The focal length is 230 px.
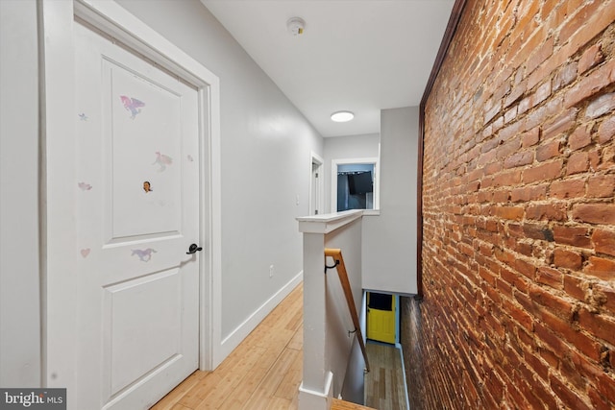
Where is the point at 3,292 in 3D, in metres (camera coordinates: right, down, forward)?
(-0.96, 0.28, 0.72)

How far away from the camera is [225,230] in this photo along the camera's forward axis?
5.74 ft

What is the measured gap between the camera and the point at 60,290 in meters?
0.85

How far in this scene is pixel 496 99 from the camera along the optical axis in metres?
1.00

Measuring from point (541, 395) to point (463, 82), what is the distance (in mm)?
1567

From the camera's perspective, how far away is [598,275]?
1.77 ft

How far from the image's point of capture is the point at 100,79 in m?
1.04

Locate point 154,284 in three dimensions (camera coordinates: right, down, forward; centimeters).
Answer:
(-86, 45, 129)

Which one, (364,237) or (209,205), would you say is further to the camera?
(364,237)

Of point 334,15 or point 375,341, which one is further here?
point 375,341

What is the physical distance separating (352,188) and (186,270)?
4.69 meters

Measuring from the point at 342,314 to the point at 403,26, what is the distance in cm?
235

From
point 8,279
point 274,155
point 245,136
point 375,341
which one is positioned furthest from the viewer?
point 375,341

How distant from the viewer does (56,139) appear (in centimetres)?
85

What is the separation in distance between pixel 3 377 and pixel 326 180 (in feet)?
14.4

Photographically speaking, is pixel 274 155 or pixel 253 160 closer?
pixel 253 160

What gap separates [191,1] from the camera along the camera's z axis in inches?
56.1

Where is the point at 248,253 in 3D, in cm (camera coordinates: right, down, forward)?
(-53, 43, 206)

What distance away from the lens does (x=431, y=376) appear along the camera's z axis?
1.98 meters

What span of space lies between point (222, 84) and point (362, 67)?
136 cm

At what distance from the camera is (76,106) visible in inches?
37.1

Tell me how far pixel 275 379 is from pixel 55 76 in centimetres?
193

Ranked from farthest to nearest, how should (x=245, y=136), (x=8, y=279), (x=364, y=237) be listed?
(x=364, y=237) > (x=245, y=136) > (x=8, y=279)
